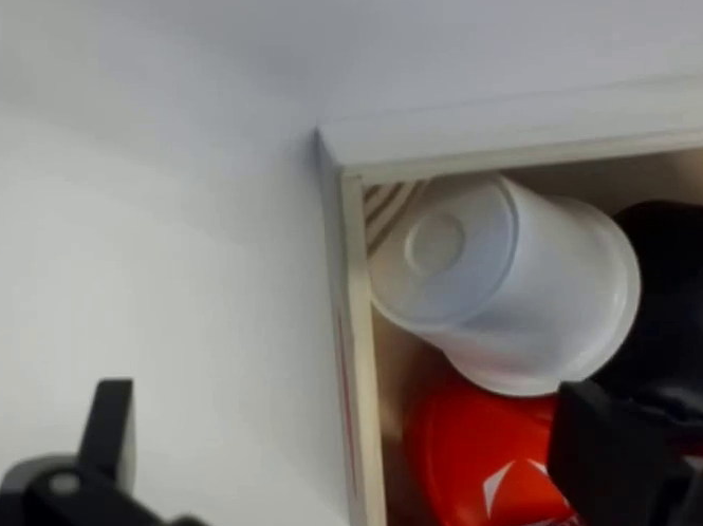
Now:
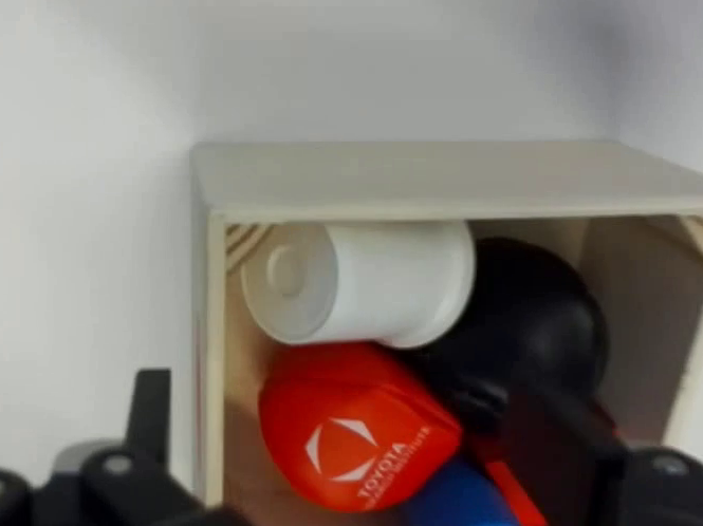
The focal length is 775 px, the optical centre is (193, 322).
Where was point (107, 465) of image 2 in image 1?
on the gripper
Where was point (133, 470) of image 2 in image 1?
on the gripper
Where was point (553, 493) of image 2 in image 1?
on the gripper
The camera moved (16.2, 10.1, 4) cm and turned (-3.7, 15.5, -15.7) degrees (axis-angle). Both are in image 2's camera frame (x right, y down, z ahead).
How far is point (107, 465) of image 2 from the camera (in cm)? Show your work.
Match in image 1: it moves with the camera, so can't triangulate
Depth ≈ 12.0 cm
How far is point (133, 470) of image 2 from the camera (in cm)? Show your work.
Match in image 1: it moves with the camera, so can't triangulate
Depth ≈ 11.8 cm
